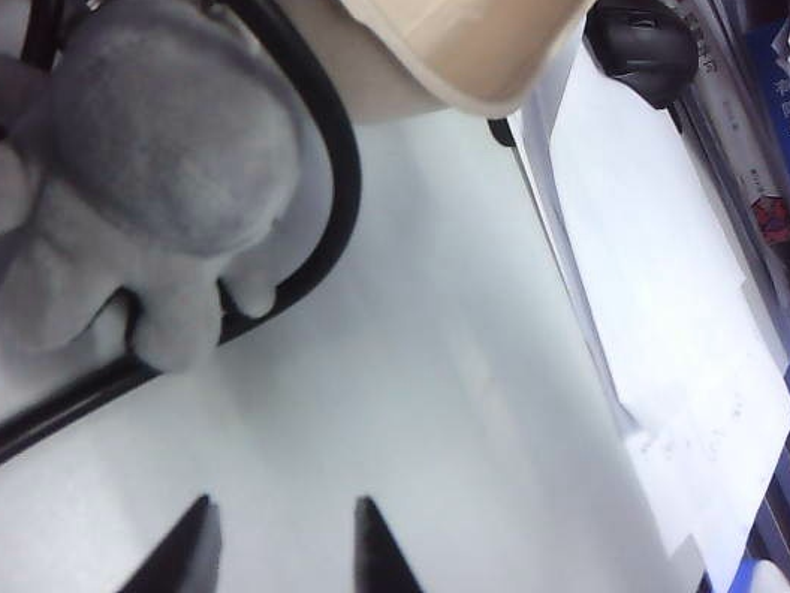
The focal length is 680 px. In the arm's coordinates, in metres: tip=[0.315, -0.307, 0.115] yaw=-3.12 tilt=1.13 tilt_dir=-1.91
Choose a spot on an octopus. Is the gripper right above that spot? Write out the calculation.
Octopus: pixel (145, 174)
Going straight down, the gripper lands at: (70, 545)
Gap right in the picture ≈ -0.021 m (as if seen from straight overhead; perspective puts the point's pixel right of the landing spot)
Gap up in the picture ≈ 0.058 m
Picture right, in the arm's axes = (cos(yaw), sin(yaw)) = (cos(-3.12), sin(-3.12)) = (-1.000, -0.022)
Picture up, in the arm's axes = (-sin(yaw), cos(yaw)) = (0.022, -1.000)
Move = gap right * picture right + gap up * picture up = -0.021 * (-1.000, -0.022) + 0.058 * (0.022, -1.000) = (0.022, -0.058) m
Target = tip + move = (0.315, -0.307) + (0.022, -0.058) = (0.337, -0.365) m
Distance to move = sqrt(0.022^2 + (-0.058)^2) = 0.062 m
Lined up (within 0.02 m)? 0.062 >= 0.02, so no
